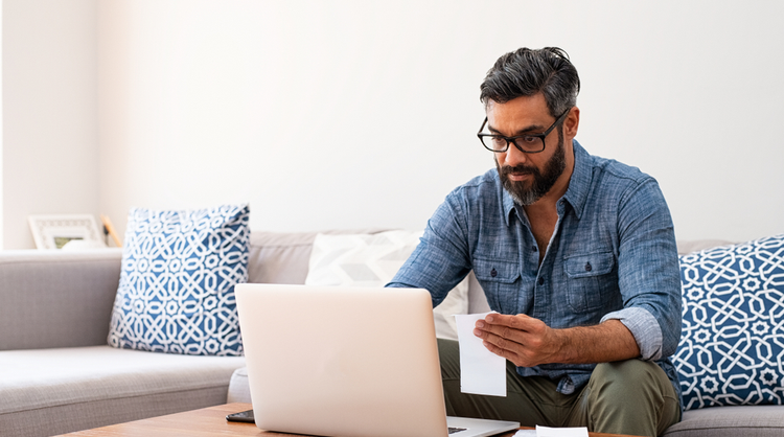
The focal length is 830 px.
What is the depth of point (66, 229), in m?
3.471
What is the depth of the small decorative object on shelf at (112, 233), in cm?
350.8
